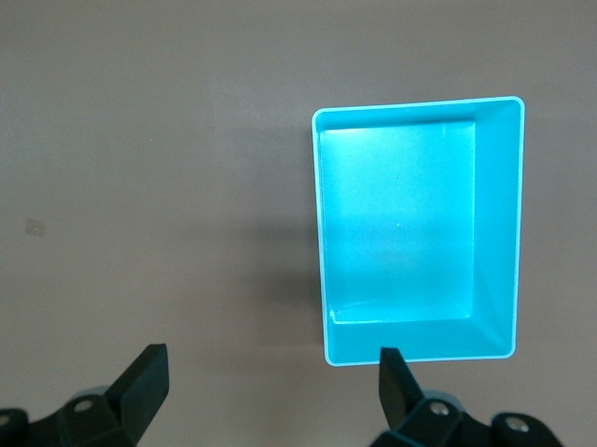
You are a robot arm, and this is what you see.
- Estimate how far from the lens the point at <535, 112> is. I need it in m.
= 0.498
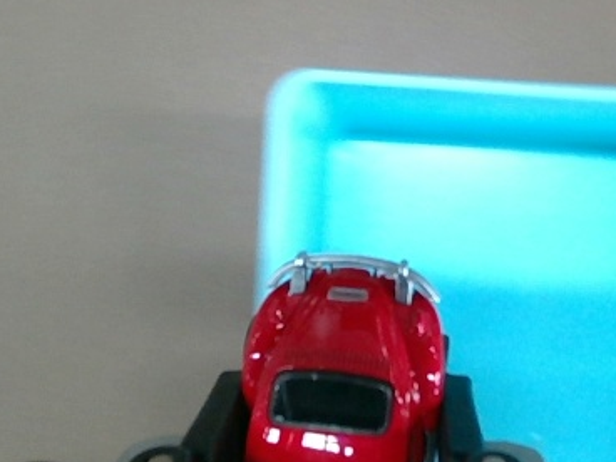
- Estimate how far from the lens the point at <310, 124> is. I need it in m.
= 0.277
